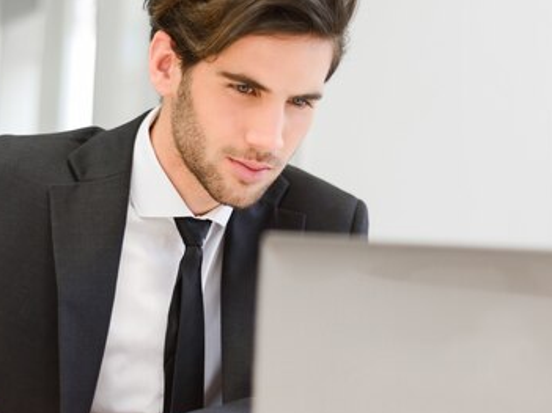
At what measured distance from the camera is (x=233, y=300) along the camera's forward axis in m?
1.62

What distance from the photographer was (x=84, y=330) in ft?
5.17

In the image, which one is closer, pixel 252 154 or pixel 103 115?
pixel 252 154

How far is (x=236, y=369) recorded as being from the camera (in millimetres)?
1589

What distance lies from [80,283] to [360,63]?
1.47m

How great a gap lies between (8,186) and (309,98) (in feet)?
1.29

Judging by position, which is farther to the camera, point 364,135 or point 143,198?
point 364,135

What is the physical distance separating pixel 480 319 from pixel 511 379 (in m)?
0.05

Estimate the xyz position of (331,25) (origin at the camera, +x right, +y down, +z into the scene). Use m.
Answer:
(0.07, -0.22, 1.62)

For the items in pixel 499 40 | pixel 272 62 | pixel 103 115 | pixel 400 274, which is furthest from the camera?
pixel 103 115

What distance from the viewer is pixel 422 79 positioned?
2.86 meters

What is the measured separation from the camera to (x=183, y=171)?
67.0 inches

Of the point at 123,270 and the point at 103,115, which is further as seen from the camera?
the point at 103,115

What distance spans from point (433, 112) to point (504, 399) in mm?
1962

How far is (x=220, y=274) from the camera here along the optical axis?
1.67 metres

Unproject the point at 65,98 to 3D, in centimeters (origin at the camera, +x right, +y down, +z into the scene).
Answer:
(-63, -33, 389)

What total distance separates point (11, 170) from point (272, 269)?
849mm

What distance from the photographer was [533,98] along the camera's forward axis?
2.65 meters

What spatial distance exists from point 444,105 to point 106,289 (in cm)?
139

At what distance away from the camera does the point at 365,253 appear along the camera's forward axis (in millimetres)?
885

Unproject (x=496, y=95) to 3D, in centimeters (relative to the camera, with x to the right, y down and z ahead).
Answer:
(45, -23, 272)

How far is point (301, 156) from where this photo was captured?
2979 mm

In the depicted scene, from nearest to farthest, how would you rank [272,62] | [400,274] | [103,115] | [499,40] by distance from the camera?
[400,274] → [272,62] → [499,40] → [103,115]
